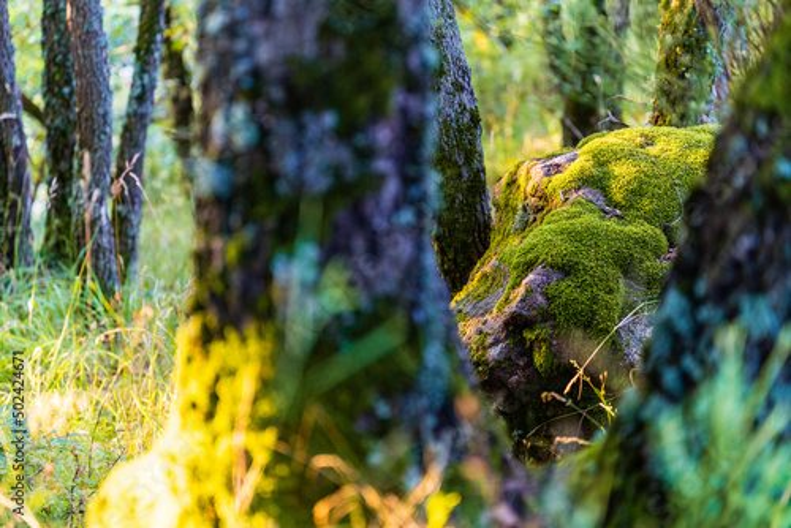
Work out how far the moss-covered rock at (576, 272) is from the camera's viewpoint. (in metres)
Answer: Approximately 2.39 m.
